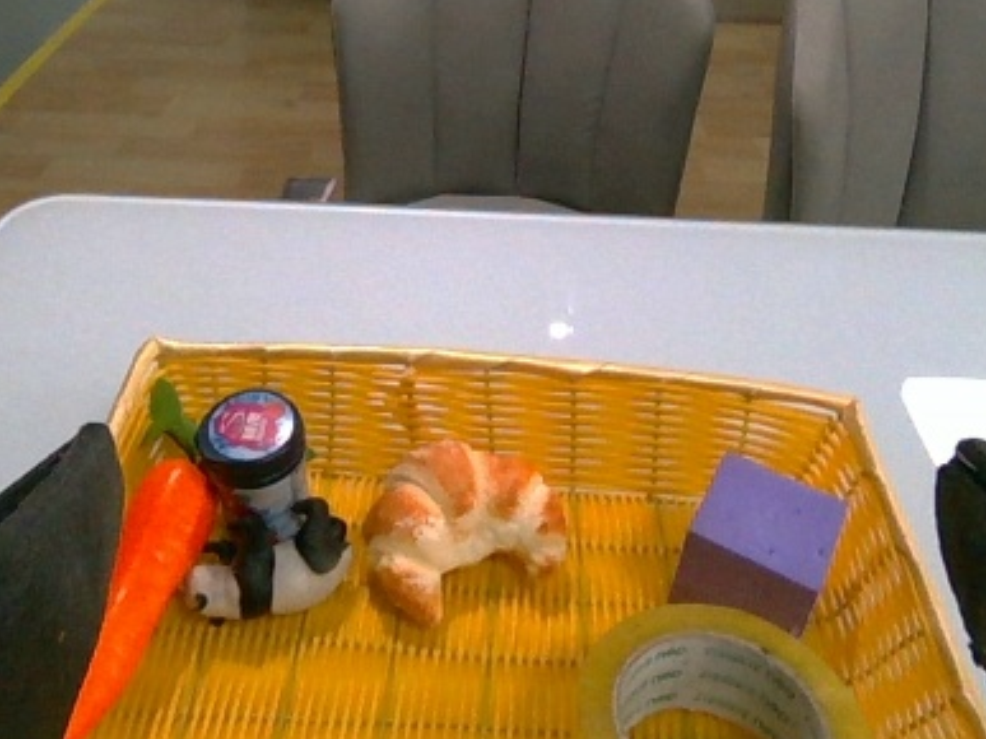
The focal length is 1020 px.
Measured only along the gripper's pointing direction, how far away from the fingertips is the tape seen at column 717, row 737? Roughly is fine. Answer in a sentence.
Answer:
The approach depth from the fingertips to the tape seen at column 717, row 737 is about 19 centimetres.
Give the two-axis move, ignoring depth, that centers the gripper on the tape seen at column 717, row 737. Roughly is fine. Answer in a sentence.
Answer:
For the TCP to aim directly at the tape seen at column 717, row 737, the required in-plane correction is 11 centimetres right and 32 centimetres down.
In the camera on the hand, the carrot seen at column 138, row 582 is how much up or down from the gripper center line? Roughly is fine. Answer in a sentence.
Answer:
On the wrist cam picture, the carrot seen at column 138, row 582 is away from where the fingers aim, vertically, by 27 centimetres down.
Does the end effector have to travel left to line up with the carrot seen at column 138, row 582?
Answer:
Yes.
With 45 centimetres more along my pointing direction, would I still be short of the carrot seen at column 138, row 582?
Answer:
No.
